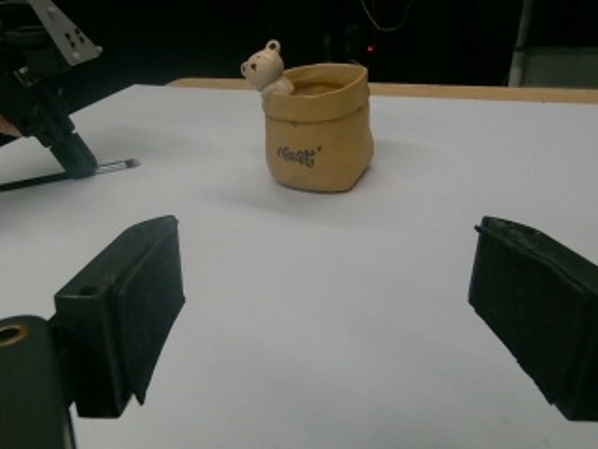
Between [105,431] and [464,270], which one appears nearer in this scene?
[105,431]

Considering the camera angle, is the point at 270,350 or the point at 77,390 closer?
the point at 77,390

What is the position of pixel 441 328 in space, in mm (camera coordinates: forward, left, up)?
(196, -68, -50)

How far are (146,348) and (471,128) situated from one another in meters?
0.352

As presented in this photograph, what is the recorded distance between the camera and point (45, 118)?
14.49 inches

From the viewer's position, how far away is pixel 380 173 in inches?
12.63

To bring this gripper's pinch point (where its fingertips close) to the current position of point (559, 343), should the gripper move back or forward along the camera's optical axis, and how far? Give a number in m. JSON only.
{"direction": "back", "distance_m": 0.039}

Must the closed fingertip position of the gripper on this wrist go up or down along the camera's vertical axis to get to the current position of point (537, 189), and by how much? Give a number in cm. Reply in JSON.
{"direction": "up", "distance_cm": 3.0}

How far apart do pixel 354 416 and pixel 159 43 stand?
928 mm

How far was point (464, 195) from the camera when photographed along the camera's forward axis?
0.280 meters

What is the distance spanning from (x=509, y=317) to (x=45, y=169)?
484mm

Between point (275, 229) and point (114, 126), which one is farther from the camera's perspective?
point (114, 126)

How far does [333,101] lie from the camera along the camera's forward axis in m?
0.266

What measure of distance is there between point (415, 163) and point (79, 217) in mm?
284

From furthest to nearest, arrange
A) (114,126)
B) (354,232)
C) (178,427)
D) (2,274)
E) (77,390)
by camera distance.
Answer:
(114,126), (2,274), (354,232), (178,427), (77,390)

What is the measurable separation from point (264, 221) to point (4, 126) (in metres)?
0.259

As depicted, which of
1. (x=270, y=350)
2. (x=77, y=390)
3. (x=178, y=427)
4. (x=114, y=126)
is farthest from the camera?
(x=114, y=126)

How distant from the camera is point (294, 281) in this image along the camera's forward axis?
0.778ft

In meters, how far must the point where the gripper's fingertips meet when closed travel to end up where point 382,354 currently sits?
0.099

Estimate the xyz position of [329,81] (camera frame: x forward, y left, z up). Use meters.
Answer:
(0.320, -0.024, 0.113)

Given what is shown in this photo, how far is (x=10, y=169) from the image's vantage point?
0.455 metres

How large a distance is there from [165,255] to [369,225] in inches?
7.84

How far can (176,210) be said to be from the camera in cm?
32.5

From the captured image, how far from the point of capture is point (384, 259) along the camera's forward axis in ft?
0.791

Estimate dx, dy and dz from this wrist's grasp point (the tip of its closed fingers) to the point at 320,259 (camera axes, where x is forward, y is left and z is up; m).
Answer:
(0.137, -0.007, -0.015)

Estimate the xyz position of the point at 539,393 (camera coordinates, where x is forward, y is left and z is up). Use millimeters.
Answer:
(163, -96, -68)

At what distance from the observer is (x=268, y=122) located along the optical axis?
297mm
